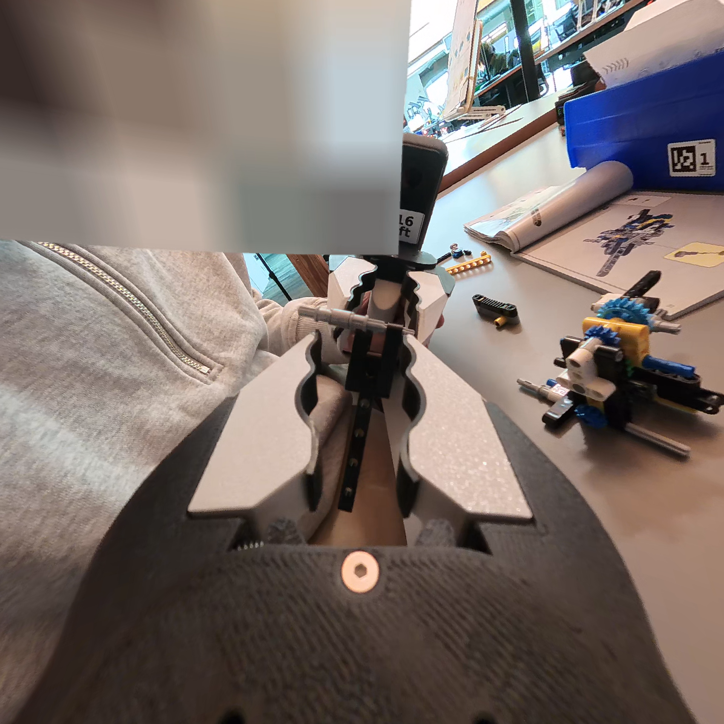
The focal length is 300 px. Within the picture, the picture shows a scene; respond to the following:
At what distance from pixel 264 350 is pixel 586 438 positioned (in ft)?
0.868

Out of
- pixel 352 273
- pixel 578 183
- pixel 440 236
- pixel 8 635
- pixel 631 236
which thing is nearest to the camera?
pixel 8 635

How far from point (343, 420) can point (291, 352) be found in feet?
0.588

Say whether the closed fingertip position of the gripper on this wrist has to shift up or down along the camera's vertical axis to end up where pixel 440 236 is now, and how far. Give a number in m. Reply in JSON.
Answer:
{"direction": "up", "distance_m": 0.213}

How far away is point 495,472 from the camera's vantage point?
71mm

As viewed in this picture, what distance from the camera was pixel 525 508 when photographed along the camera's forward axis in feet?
0.208

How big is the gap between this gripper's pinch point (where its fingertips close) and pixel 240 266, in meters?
0.246

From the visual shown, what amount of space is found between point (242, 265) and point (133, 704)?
0.353 metres

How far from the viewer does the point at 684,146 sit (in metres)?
0.259

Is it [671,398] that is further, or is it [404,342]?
[671,398]

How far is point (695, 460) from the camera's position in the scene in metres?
0.133

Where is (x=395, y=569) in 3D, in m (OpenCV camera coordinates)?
(0.006, 0.034, 0.050)

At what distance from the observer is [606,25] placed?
1.837 metres

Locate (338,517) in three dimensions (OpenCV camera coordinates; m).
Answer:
(-0.019, 0.121, 0.236)

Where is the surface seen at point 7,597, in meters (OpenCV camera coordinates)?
(-0.122, 0.081, 0.104)

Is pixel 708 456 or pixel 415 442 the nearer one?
pixel 415 442

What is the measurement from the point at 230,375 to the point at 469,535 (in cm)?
20.3

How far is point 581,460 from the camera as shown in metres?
0.156

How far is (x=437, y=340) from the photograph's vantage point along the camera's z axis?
305mm

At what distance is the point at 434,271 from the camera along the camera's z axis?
0.248 metres

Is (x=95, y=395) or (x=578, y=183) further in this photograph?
(x=578, y=183)

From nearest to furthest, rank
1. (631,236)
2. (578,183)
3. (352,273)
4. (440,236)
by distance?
(352,273) < (631,236) < (578,183) < (440,236)

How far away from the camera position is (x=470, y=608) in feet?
0.150

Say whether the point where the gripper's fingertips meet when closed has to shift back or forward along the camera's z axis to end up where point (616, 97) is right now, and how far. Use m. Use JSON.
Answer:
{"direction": "forward", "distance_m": 0.132}

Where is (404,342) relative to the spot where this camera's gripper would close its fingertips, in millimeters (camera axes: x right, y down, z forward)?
(17, 7, -29)

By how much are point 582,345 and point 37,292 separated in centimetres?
25.8
